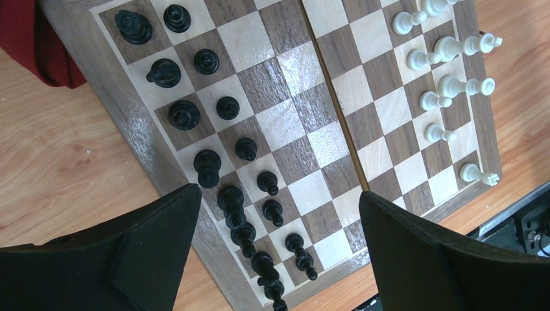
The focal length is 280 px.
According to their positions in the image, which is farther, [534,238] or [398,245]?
[534,238]

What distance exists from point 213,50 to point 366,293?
0.289 meters

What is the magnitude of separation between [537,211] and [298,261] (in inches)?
12.62

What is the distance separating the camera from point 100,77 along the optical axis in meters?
0.168

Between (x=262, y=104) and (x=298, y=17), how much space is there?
0.064m

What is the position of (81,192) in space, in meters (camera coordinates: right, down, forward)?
(-0.147, 0.025, 0.205)

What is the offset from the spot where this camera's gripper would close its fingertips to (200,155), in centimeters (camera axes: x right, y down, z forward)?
(-5.3, -2.1, 4.1)

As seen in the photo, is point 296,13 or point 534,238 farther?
point 534,238

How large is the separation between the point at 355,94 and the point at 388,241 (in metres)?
0.136

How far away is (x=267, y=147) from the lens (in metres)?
0.207

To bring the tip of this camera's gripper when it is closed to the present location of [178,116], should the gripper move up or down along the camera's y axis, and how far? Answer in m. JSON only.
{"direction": "up", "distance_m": 0.045}

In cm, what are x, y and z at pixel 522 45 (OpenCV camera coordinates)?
(24.7, -11.5, 28.2)

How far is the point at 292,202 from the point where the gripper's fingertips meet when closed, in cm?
7.8

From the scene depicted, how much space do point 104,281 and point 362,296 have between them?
0.298 metres

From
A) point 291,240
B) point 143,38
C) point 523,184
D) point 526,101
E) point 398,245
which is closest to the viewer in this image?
point 398,245

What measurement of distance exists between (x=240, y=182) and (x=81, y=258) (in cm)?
14.8

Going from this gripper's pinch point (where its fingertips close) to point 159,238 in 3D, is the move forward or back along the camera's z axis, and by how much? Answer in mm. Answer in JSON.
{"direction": "back", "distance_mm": 49}

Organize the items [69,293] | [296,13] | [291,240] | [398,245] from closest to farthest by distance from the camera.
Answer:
1. [69,293]
2. [398,245]
3. [296,13]
4. [291,240]

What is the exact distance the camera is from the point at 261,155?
0.208 meters

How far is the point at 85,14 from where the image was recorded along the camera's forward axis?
0.158 meters

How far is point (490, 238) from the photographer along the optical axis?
1.119 ft

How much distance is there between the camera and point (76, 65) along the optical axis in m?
0.180

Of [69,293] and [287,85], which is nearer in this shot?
[69,293]

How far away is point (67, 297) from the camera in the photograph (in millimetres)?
60

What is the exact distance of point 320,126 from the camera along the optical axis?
8.43 inches

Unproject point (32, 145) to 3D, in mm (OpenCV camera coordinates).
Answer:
(-170, -9, 190)

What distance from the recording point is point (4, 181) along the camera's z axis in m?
0.190
